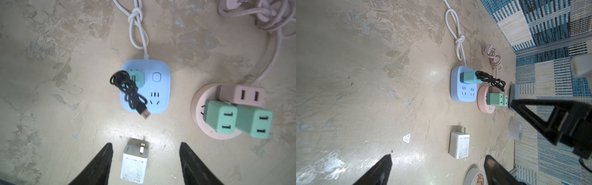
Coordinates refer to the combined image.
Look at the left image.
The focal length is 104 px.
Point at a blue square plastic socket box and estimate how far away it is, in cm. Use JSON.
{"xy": [161, 90], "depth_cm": 20.1}
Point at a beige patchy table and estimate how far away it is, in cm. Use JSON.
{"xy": [48, 112], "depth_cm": 25.9}
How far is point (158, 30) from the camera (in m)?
0.219
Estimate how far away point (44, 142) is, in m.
0.267
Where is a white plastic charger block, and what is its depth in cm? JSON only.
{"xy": [133, 167], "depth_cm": 21.8}
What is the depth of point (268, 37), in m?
0.202
